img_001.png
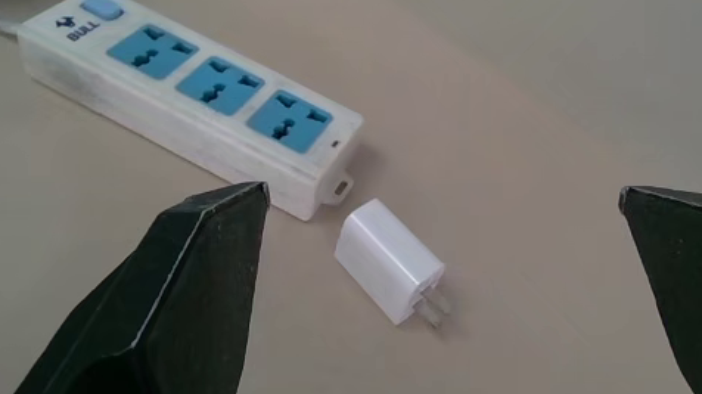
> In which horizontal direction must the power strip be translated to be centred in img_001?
right
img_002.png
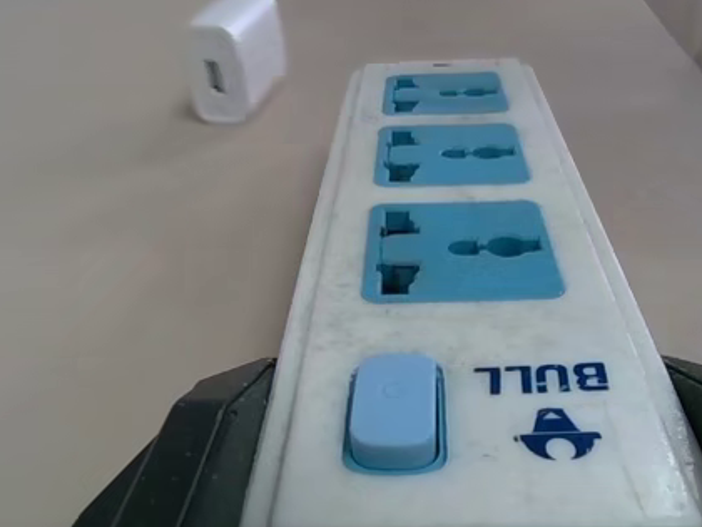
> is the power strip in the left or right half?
right
